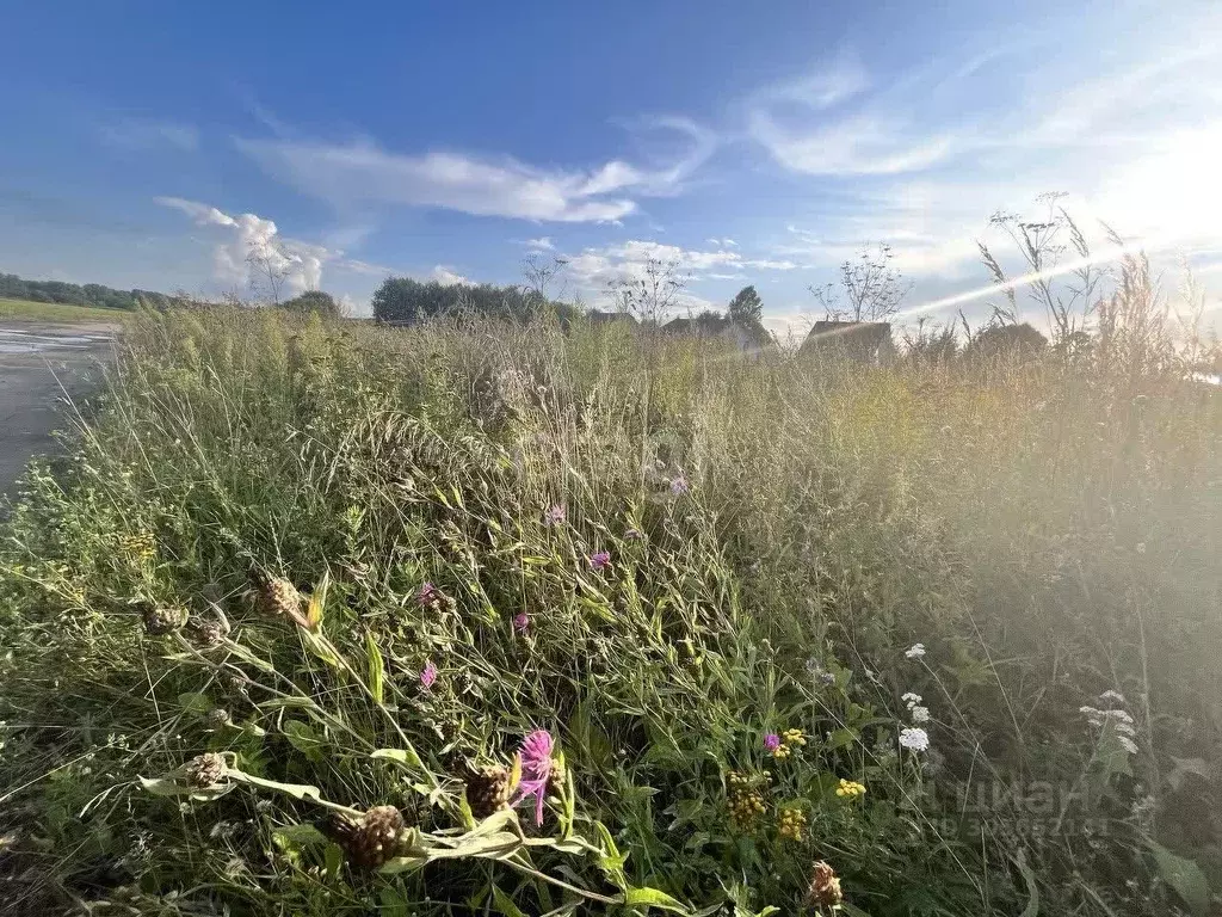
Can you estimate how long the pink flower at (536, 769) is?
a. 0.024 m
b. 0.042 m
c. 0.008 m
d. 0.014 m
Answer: b
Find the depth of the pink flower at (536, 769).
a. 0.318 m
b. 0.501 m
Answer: a
